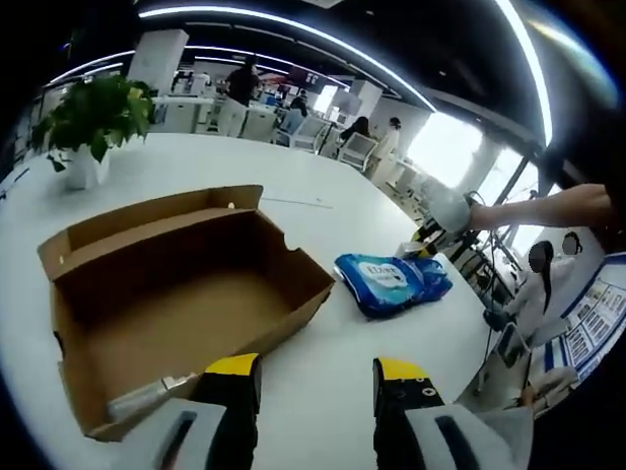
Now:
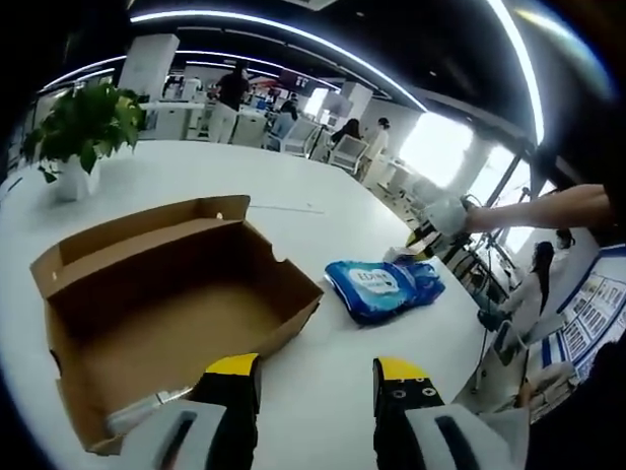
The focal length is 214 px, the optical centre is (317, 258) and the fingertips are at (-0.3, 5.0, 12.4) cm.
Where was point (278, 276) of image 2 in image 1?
[289, 265]
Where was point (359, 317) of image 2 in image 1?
[368, 310]
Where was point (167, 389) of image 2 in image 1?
[173, 375]
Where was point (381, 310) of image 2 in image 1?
[390, 303]
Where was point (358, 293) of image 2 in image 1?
[368, 286]
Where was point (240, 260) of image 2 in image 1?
[252, 248]
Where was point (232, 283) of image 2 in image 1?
[243, 271]
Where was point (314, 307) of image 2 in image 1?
[324, 296]
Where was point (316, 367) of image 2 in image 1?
[323, 358]
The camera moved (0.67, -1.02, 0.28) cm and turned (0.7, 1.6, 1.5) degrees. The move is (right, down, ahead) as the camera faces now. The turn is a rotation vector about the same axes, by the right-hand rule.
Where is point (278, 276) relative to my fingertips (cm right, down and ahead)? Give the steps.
In image 1: (289, 265)
Lens distortion: small
Corrected for the turn = (289, 265) rotated by (-0.7, -1.6, -1.5) degrees = (283, 268)
Disparity in y = 268 - 276 = -8 px, too small to triangulate
Estimated depth ≈ 26.8 cm
Right of the camera = (x - centre x) × depth / focal length = (278 - 317) × 26.8 / 214 = -4.9 cm
Down from the camera = (y - centre y) × depth / focal length = (276 - 258) × 26.8 / 214 = 2.3 cm
Offset = (right, down, depth) - fingertips = (-4.9, 2.3, 26.8) - (-0.3, 5.0, 12.4) = (-4.6, -2.7, 14.4) cm
Between the fingers? no
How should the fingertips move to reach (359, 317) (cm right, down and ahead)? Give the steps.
In image 1: (368, 310)
Lens distortion: small
Corrected for the turn = (368, 310) rotated by (-0.7, -1.6, -1.5) degrees = (363, 311)
Disparity in y = 311 - 317 = -6 px, too small to triangulate
Estimated depth ≈ 32.8 cm
Right of the camera ≈ 6.7 cm
Down from the camera ≈ 9.3 cm
Offset = (right, down, depth) - fingertips = (6.7, 9.3, 32.8) - (-0.3, 5.0, 12.4) = (7.0, 4.3, 20.4) cm
Between the fingers? no
